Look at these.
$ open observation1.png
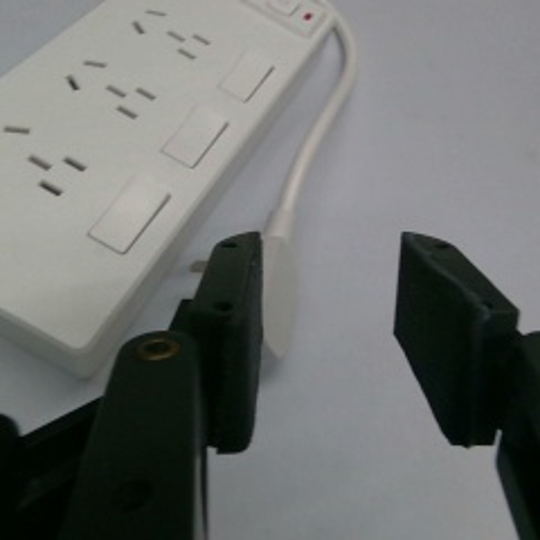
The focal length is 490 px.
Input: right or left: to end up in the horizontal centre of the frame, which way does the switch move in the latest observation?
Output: Right.
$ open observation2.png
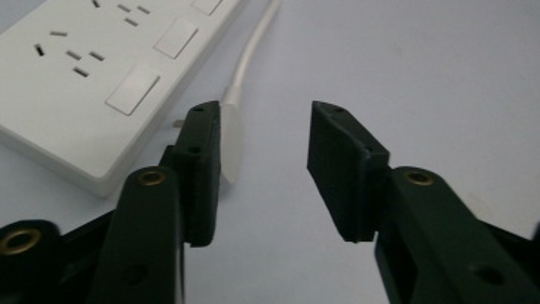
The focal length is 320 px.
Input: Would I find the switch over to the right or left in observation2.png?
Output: Left.
